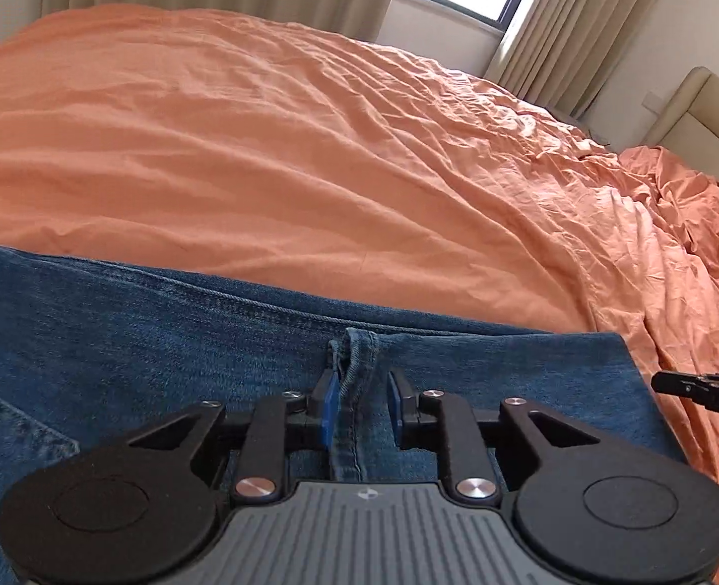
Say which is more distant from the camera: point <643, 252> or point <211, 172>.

point <643, 252>

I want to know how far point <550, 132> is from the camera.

28.0 in

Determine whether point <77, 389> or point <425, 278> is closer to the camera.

point <77, 389>

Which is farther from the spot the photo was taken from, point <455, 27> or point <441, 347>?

point <455, 27>

